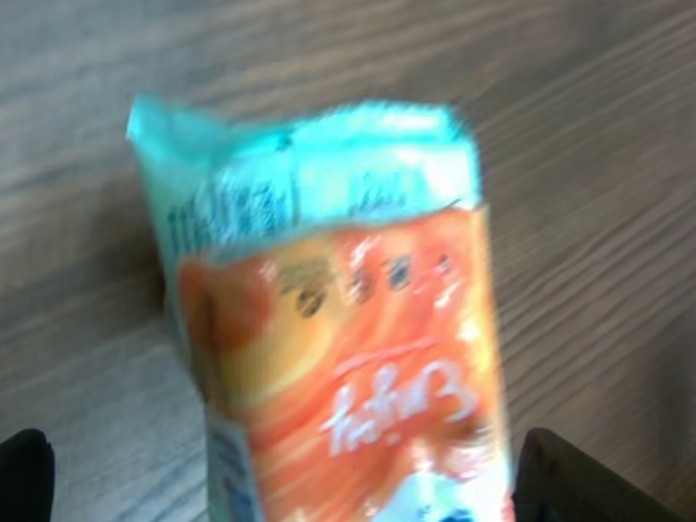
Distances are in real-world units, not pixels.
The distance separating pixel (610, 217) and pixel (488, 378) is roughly 8.9 inches.
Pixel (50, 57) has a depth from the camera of 7.2 inches.
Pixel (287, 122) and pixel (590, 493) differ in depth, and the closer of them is pixel (590, 493).
